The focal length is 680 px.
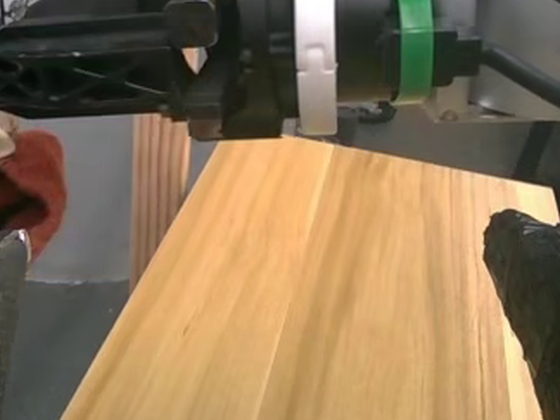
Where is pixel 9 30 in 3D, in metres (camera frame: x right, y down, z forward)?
(-0.072, -0.048, 0.174)

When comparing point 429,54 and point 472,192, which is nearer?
point 429,54

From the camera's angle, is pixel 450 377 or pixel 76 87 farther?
pixel 450 377

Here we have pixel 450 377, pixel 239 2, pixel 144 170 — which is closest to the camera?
pixel 239 2

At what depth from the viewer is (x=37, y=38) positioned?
0.569 ft

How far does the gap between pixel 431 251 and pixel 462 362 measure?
92 mm

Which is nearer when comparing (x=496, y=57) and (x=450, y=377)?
(x=496, y=57)

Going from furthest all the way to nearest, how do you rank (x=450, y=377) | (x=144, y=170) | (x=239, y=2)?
(x=144, y=170)
(x=450, y=377)
(x=239, y=2)

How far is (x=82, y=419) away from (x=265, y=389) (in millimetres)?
100

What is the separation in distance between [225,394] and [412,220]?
20.1 centimetres

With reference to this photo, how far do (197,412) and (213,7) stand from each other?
0.255 meters

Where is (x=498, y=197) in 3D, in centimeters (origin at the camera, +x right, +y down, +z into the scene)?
(16.3, -0.9, 52.9)

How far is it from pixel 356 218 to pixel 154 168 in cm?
18.9

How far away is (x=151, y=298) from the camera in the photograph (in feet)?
1.364

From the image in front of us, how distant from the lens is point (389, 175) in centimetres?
54.0

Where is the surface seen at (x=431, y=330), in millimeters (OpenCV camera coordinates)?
(89, 72, 420)

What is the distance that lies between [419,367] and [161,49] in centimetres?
28.7

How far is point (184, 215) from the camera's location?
482 millimetres

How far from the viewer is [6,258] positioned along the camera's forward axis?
0.089 m

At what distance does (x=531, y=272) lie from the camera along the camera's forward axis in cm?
9.7

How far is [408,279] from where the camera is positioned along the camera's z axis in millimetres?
453

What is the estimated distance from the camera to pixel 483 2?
0.176 meters

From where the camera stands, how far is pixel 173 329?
0.401m
